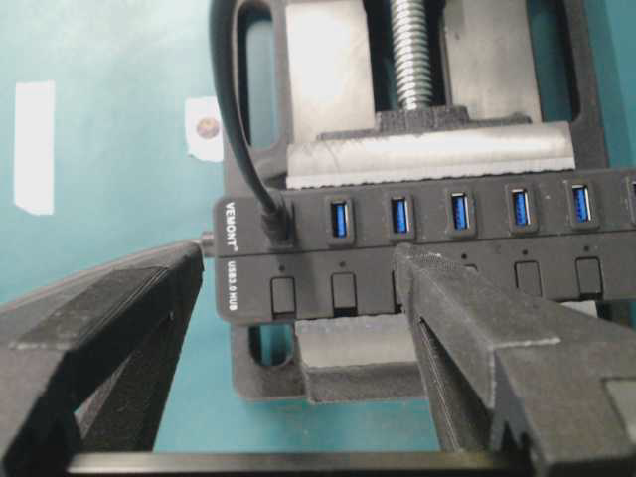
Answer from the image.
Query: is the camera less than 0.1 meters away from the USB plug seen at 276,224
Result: No
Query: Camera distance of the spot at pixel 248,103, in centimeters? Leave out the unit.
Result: 28.7
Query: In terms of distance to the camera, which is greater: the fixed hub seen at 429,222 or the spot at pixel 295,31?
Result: spot at pixel 295,31
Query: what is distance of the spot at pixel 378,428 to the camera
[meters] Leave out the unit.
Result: 0.261
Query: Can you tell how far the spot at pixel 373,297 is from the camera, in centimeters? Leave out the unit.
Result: 21.6
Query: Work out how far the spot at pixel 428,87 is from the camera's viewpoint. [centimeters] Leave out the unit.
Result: 24.3
